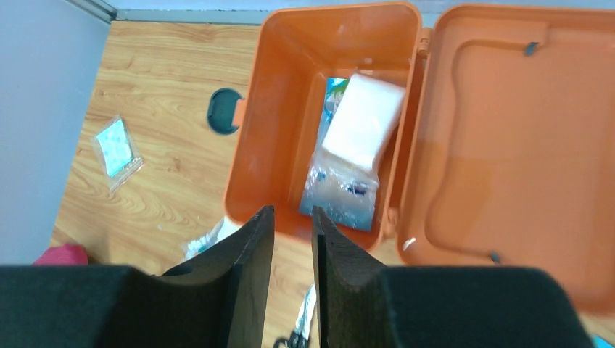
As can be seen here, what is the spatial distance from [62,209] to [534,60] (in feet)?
2.601

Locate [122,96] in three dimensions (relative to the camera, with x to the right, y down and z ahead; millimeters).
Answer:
(-346, -145, 589)

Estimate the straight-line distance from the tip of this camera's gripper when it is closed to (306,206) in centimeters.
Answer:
25.4

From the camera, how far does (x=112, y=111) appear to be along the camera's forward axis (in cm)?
59.7

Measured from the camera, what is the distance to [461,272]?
3.3cm

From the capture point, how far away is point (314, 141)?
0.409 meters

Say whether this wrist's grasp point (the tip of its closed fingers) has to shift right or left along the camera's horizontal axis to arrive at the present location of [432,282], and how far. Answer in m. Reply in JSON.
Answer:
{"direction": "right", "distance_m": 0.019}

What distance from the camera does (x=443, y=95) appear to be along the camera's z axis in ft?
0.821

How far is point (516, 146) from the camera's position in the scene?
9.73 inches

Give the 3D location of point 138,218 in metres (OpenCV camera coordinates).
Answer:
(-0.284, 0.079, 0.531)

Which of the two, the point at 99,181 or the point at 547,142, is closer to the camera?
the point at 547,142

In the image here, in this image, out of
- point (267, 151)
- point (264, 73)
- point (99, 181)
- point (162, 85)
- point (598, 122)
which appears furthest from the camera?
point (99, 181)

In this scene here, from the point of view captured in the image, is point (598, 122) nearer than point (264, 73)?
Yes

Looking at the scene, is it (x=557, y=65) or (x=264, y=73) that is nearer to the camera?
(x=557, y=65)

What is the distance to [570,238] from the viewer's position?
0.232 m

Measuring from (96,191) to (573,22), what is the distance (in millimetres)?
713

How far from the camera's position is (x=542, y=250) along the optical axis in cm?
23.4

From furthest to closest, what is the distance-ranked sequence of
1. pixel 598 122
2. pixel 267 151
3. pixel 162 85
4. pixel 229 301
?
pixel 162 85, pixel 267 151, pixel 598 122, pixel 229 301

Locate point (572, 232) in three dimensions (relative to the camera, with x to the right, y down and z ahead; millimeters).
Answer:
(202, 45, 232)

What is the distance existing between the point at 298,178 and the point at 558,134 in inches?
10.65

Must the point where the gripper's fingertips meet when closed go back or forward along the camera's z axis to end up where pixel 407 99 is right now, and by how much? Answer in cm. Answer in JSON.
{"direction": "forward", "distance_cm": 9.4}

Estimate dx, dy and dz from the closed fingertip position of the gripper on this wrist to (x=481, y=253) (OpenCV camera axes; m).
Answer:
(0.145, 0.044, 0.093)

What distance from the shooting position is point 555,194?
9.37 inches

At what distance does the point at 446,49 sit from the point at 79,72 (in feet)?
2.345

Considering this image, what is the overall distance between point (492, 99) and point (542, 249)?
122 millimetres

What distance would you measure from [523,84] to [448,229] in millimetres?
133

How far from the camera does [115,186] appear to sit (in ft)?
1.854
